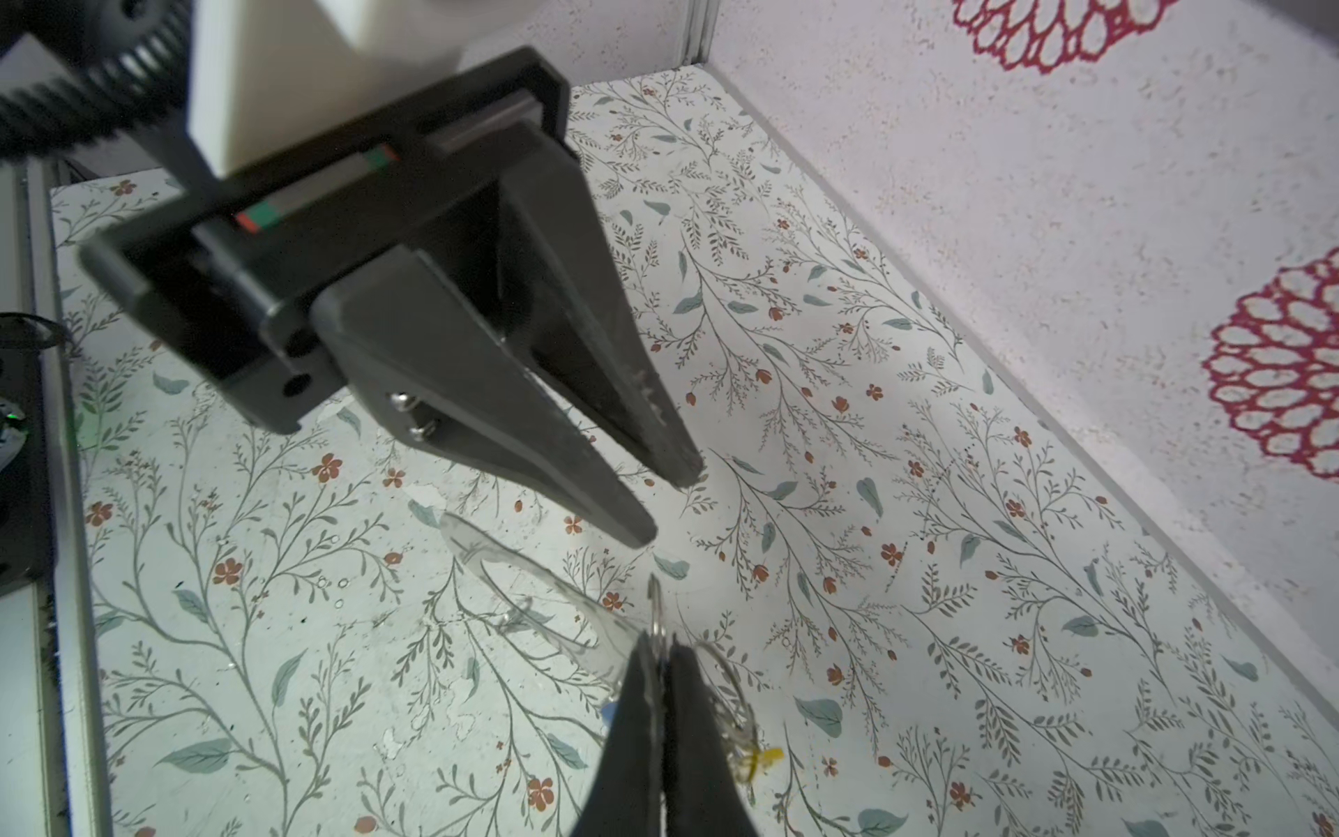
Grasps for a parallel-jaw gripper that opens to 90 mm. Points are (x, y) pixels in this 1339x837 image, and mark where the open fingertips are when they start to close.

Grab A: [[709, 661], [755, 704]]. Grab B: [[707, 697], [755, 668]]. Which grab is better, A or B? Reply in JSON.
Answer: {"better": "B", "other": "finger_hits_object"}

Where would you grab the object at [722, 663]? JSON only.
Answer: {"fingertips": [[714, 714], [764, 687]]}

